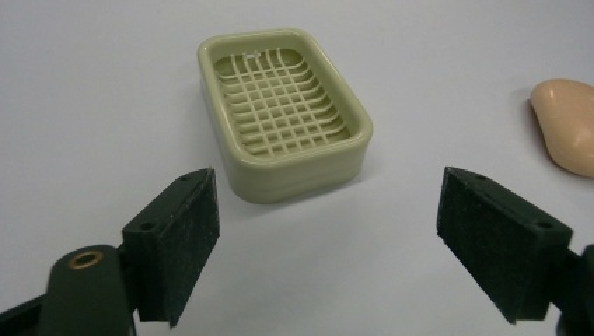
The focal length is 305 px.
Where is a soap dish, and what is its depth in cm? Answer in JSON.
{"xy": [283, 109], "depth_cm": 20.1}
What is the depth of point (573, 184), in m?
0.204
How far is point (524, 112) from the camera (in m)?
0.243
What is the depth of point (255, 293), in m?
0.147
